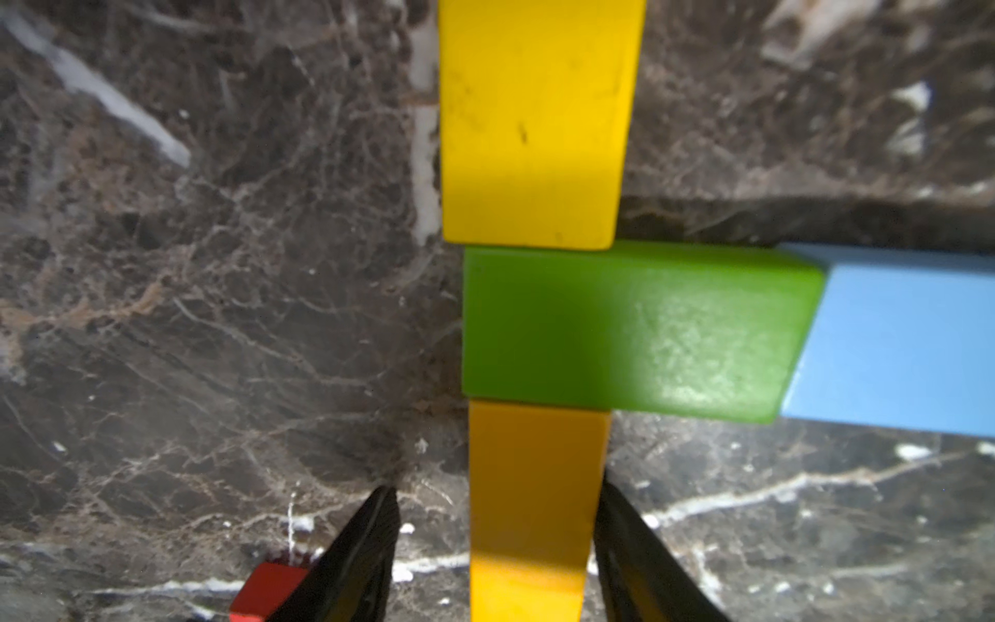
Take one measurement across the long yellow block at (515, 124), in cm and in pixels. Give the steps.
True size ~ 2.9 cm
Edge pixels: (441, 124), (628, 124)
Size in the image = 628 - 441 = 187 px
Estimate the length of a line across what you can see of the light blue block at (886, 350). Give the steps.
True size ~ 3.0 cm
Edge pixels: (882, 426), (893, 250)
Size in the image = sqrt((893 - 882)**2 + (426 - 250)**2) = 176 px
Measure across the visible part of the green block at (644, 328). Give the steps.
True size ~ 5.9 cm
Edge pixels: (464, 317), (805, 338)
Size in the image = sqrt((805 - 464)**2 + (338 - 317)**2) = 342 px
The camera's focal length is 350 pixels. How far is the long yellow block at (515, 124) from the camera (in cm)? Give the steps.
Depth = focal length * true size / size in the image = 350 * 2.9 / 187 = 5.4 cm
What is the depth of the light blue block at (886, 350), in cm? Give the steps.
Depth = focal length * true size / size in the image = 350 * 3.0 / 176 = 6.0 cm
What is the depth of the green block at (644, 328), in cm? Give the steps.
Depth = focal length * true size / size in the image = 350 * 5.9 / 342 = 6.0 cm
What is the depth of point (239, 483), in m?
0.108
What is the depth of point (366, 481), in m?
0.103
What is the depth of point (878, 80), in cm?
6.0
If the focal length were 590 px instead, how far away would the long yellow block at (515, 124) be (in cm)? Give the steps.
Depth = focal length * true size / size in the image = 590 * 2.9 / 187 = 9.1 cm
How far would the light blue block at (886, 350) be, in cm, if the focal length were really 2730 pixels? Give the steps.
Depth = focal length * true size / size in the image = 2730 * 3.0 / 176 = 46.5 cm
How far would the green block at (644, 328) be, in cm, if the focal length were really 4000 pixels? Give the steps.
Depth = focal length * true size / size in the image = 4000 * 5.9 / 342 = 69.0 cm
